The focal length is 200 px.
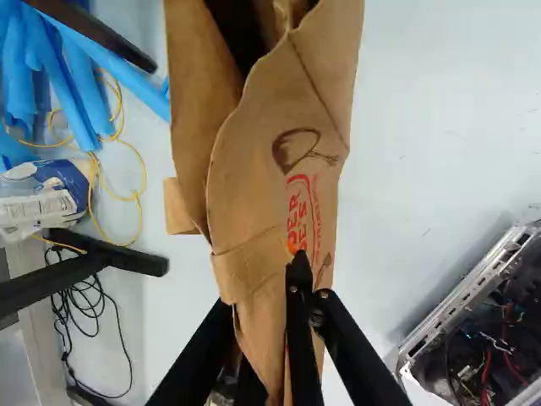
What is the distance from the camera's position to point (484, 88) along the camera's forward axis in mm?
469

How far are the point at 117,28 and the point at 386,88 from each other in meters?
0.848

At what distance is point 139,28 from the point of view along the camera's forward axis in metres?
0.610

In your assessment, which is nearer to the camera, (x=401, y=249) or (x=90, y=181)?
(x=401, y=249)

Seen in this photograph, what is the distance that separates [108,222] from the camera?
766 mm

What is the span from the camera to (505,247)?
458 millimetres

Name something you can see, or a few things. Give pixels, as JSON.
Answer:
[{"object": "bag", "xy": [262, 204]}]

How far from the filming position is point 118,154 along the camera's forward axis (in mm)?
704

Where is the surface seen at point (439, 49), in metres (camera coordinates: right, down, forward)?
(0.392, -0.391, 0.474)

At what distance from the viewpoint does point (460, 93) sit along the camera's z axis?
482 millimetres

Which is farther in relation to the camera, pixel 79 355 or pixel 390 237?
pixel 79 355

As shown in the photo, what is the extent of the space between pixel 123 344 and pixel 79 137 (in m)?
0.864

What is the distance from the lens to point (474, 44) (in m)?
0.456

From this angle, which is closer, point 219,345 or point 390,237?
point 219,345

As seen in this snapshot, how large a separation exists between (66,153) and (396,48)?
1126 mm

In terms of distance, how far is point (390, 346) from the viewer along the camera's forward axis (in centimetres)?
63.6

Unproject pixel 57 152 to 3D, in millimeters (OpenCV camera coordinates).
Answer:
(-831, -218, 740)

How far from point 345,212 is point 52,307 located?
1381 millimetres
